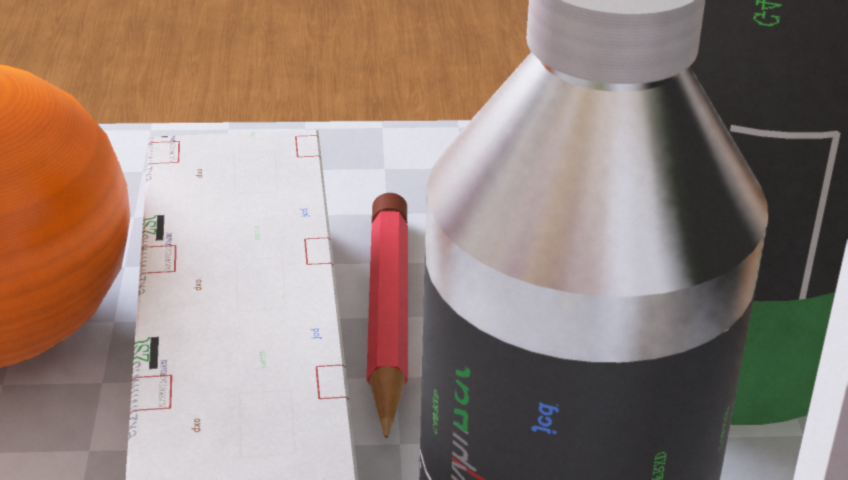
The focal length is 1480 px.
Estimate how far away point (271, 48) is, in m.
1.928
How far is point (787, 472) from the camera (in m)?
0.364
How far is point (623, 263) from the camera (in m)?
0.252
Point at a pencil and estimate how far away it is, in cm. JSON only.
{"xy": [388, 306], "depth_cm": 39.9}
